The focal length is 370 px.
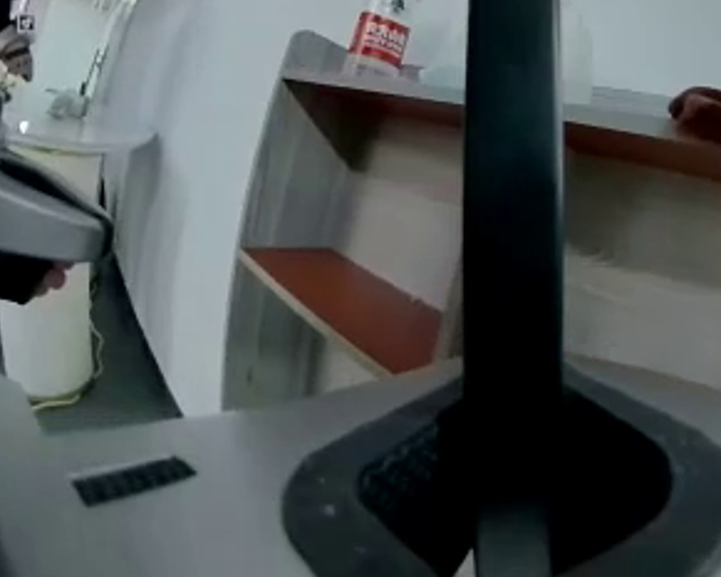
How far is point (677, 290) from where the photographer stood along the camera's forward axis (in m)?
0.23

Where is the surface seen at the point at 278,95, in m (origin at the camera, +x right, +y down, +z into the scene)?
(-0.107, -0.213, 0.416)

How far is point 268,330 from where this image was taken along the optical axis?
552mm

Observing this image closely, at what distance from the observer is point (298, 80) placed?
0.39m

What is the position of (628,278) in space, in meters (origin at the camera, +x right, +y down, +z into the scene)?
(0.219, 0.003, 0.265)

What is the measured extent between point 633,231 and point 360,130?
0.38 m

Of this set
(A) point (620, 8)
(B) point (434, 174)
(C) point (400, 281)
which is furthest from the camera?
(C) point (400, 281)

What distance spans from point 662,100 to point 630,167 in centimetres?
6.7

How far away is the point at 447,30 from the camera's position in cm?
38.0

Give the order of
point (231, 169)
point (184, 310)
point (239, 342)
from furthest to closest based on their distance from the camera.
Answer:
point (184, 310)
point (231, 169)
point (239, 342)

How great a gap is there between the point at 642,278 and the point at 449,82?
23.1 centimetres

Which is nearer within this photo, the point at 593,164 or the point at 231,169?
the point at 593,164

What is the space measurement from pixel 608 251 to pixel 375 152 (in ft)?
1.05

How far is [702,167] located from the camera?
0.542 ft

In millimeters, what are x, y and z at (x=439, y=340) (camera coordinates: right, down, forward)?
(51, 36, 258)

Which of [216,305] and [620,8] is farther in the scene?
[216,305]

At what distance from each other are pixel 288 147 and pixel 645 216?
403 millimetres

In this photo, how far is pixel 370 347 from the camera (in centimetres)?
32.3

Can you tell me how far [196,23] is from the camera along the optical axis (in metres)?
1.17

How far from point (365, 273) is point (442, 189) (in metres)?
0.15

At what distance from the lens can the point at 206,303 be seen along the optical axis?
951 millimetres

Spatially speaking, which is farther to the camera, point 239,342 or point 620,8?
point 239,342

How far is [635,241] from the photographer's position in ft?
0.84
